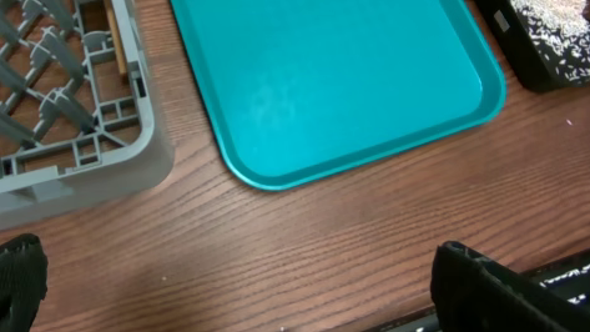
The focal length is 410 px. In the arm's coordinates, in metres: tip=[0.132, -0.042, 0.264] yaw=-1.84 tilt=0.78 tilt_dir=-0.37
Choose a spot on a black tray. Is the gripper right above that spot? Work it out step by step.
Black tray: at (545, 69)
Spot straight below the gripper: (209, 250)
Offset right in the picture ≈ 0.323 m
Offset up in the picture ≈ 0.169 m
Picture right, in the arm's axes = (cos(yaw), sin(yaw)) = (cos(-1.84), sin(-1.84)) = (-0.266, -0.964)
Picture up, in the arm's axes = (-sin(yaw), cos(yaw)) = (0.964, -0.266)
Move = offset right × picture right + offset up × picture up = 0.323 × (-0.266, -0.964) + 0.169 × (0.964, -0.266) = (0.077, -0.356) m
Target = tip + move = (0.132, -0.042) + (0.077, -0.356) = (0.209, -0.398) m
Distance to move = √(0.077² + (-0.356)²) = 0.364 m
Lined up (within 0.02 m)? 0.364 ≥ 0.02, so no
